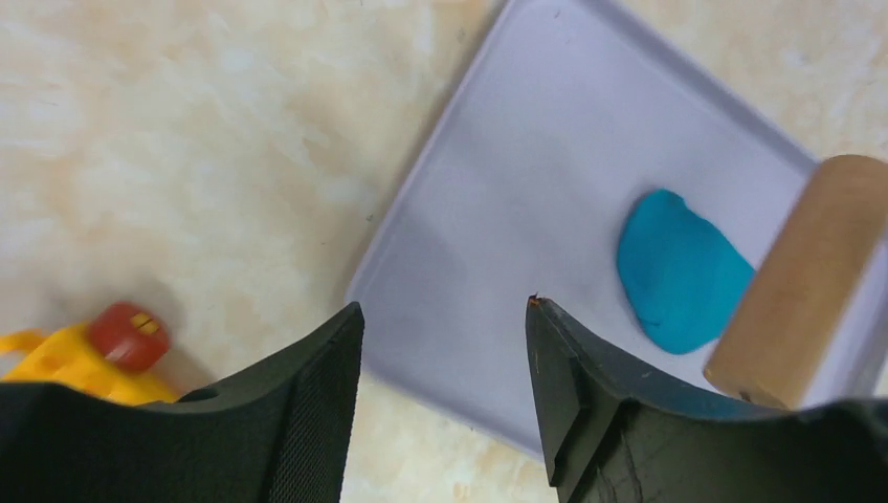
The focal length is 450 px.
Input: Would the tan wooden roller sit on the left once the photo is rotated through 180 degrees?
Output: yes
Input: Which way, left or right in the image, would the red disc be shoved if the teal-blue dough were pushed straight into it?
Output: left
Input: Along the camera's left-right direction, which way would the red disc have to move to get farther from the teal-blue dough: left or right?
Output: left
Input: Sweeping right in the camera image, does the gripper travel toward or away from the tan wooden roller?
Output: toward
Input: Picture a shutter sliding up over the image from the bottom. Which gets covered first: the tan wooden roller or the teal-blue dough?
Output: the tan wooden roller
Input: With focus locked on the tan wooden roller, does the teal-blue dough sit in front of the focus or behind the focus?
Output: behind the focus
